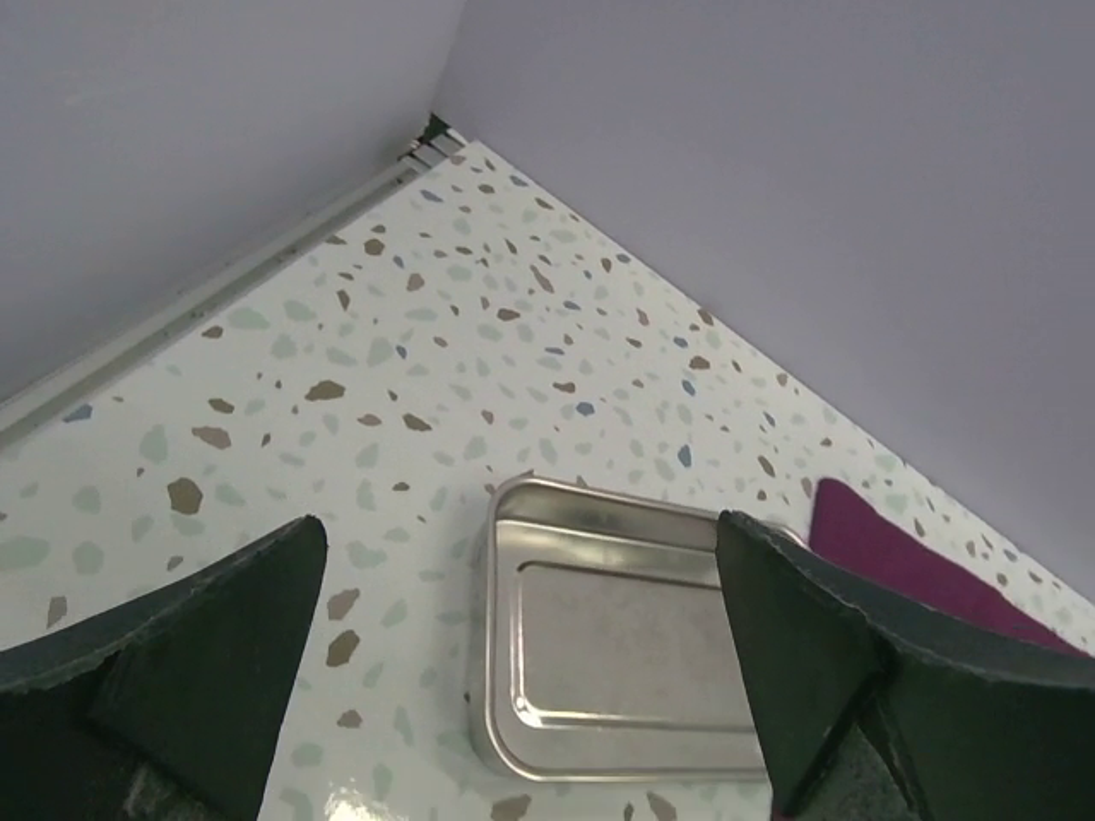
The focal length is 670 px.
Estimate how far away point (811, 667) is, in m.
0.10
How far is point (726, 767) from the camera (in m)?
0.39
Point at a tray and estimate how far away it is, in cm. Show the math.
Location: (606, 676)
Endpoints: (616, 495), (616, 780)
Size in the image = 780 - 495 = 285 px
True size ≈ 15.7 cm
Distance = focal length * true size / size in the image = 670 * 15.7 / 285 = 36.9 cm
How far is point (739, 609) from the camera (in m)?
0.13
